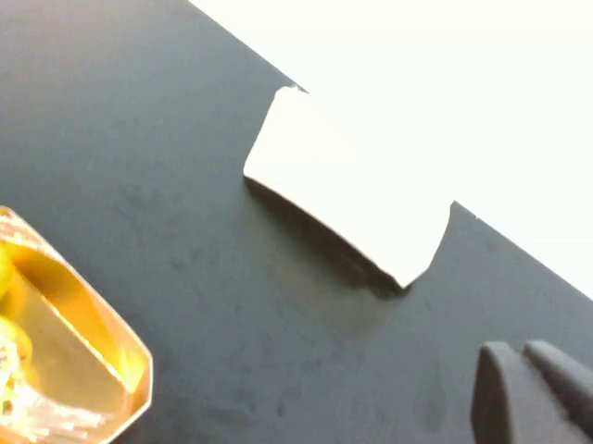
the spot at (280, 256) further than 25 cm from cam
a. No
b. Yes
b. Yes
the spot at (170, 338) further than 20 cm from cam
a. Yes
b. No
a. Yes
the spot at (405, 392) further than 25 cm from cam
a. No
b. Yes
b. Yes
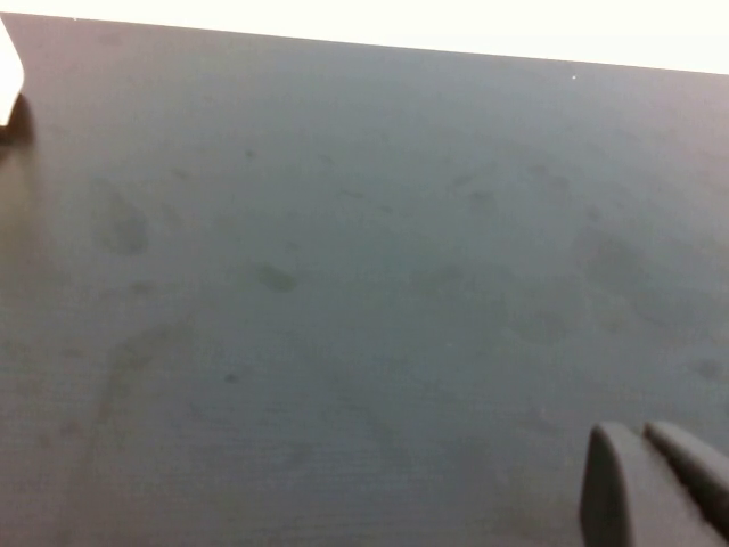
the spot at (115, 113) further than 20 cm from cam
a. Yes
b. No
a. Yes
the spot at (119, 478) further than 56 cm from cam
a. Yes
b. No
b. No
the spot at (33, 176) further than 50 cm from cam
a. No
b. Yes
a. No
